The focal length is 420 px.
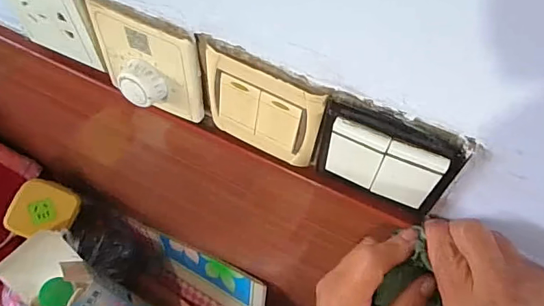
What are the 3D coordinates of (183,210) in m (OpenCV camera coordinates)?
(-0.129, 0.083, 0.616)

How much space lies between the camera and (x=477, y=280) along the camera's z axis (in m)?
0.24

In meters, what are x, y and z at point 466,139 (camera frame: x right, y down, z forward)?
(0.106, -0.007, 0.231)

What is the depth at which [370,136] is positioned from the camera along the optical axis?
0.25 m

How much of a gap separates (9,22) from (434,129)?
1.285 ft

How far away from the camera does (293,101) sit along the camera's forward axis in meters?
0.26

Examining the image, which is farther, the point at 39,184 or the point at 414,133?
the point at 39,184

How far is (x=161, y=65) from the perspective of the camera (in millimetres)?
300

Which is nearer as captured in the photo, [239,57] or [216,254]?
[239,57]

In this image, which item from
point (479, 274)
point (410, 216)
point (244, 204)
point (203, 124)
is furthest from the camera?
point (244, 204)

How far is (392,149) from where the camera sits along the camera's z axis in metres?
0.25

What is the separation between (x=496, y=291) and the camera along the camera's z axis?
22.9 centimetres

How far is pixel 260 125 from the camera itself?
29.3 centimetres

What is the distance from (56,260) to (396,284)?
53.2 centimetres

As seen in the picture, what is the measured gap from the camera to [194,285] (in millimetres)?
714

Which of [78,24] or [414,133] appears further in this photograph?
[78,24]

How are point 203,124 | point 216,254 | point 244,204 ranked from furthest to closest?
point 216,254, point 244,204, point 203,124

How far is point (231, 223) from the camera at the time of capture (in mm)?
536

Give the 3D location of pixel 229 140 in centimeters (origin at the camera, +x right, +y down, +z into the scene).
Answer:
(-3.4, -1.0, 33.6)

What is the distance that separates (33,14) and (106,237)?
0.46 metres

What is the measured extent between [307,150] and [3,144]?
627 mm

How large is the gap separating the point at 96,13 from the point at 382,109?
7.97 inches

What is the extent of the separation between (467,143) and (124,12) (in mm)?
228
